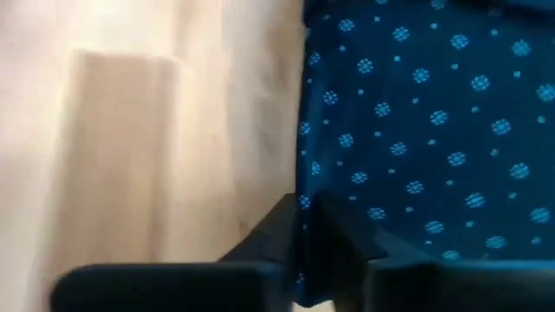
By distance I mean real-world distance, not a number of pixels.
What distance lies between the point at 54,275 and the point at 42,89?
0.070 meters

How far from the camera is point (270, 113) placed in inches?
4.46

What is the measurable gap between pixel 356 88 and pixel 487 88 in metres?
0.053

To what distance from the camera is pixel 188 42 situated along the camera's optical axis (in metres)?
0.116

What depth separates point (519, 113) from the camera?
111mm

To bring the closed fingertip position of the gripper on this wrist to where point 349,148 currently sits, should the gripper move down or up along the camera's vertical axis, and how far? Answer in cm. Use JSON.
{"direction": "up", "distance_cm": 2.2}

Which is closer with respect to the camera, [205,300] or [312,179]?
[205,300]

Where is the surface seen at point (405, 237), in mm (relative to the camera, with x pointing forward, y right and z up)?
(107, 47, -31)

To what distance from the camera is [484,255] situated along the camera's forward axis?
10.7 centimetres

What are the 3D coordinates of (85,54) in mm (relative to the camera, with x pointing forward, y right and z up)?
(113, -80, 42)

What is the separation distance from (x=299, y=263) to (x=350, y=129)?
54mm

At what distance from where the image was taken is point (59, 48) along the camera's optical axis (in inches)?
4.42

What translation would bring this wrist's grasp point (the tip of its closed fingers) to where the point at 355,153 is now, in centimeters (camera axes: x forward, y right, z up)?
(0.1, 1.8, 2.0)

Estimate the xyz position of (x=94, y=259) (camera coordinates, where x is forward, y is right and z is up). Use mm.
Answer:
(100, -67, -37)

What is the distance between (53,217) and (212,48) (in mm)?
88

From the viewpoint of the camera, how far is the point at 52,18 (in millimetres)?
114

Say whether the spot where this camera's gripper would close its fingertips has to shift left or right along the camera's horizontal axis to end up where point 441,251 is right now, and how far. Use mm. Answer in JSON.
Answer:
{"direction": "right", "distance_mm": 51}

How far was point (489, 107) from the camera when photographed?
0.367 feet

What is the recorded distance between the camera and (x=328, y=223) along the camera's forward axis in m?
0.085

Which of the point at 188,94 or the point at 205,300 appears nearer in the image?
the point at 205,300

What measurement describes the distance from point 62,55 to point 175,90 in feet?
0.157

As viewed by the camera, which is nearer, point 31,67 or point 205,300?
point 205,300

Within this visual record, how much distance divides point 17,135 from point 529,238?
0.199 meters

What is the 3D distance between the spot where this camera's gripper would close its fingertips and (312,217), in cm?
1.2

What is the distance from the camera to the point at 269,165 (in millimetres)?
110
